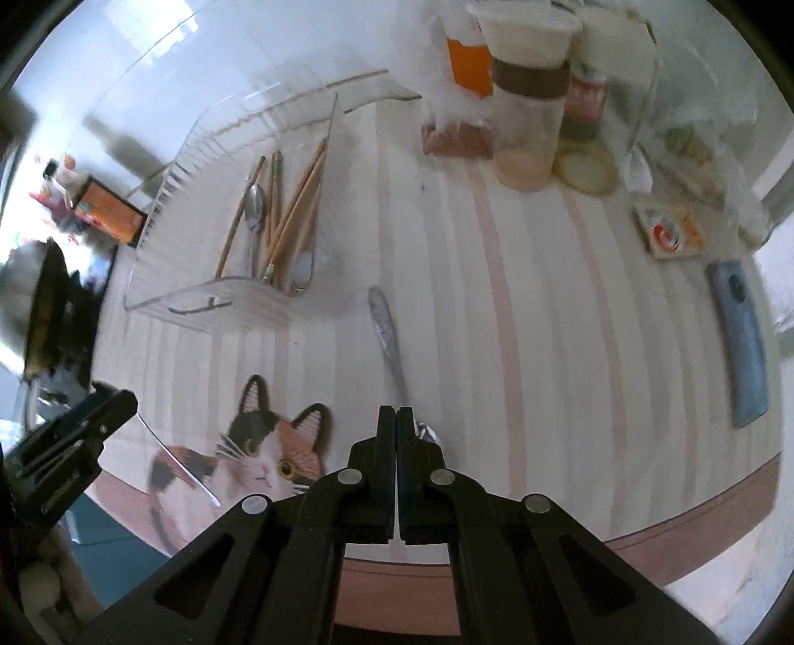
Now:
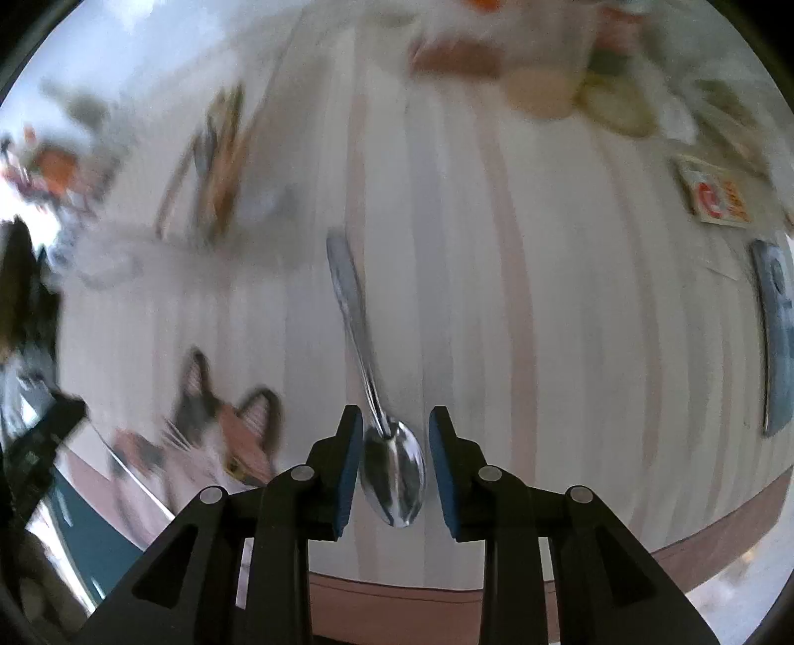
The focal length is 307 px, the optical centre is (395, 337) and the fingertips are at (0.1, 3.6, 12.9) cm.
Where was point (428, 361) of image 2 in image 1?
[444, 382]
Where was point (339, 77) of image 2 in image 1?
[365, 154]
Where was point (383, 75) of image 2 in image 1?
[401, 153]
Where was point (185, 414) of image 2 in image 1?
[243, 429]
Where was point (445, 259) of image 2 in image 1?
[454, 306]
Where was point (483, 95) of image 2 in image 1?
[480, 172]
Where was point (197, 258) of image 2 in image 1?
[255, 302]
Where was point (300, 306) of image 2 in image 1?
[347, 341]
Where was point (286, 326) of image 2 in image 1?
[336, 357]
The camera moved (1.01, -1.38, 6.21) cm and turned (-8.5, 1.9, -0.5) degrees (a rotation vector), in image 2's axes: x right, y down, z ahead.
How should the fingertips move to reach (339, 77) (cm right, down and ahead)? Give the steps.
Match in image 1: (365, 154)
Lens distortion: too large to triangulate
Estimated depth: about 18.5 cm
Right of the camera: about -4.7 cm
Down from the camera: about -21.9 cm
Offset = (right, down, depth) - fingertips = (-4.7, -21.9, 18.5) - (0.1, 3.6, 12.9) = (-4.8, -25.5, 5.6) cm
Would closing now pinch that exact spot? no
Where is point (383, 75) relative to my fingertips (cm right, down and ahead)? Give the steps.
Match in image 1: (401, 153)
Lens distortion: too large to triangulate
Estimated depth: about 17.6 cm
Right of the camera: about -0.9 cm
Down from the camera: about -20.8 cm
Offset = (right, down, depth) - fingertips = (-0.9, -20.8, 17.6) - (0.1, 3.6, 12.9) = (-1.0, -24.4, 4.7) cm
Would closing now pinch that exact spot? no
